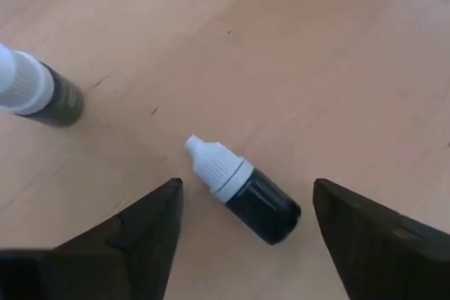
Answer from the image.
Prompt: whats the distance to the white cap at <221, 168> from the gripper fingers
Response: 0.018 metres.

